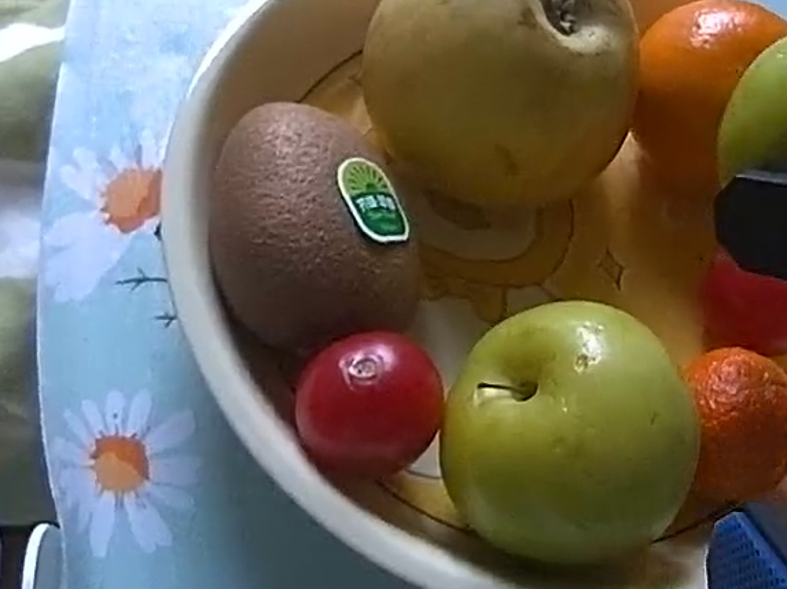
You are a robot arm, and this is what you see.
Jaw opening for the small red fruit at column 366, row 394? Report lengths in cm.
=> 2.9
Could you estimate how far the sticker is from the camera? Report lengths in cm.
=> 18.0
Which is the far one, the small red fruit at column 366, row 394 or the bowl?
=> bowl
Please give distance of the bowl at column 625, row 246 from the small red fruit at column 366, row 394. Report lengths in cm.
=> 10.1
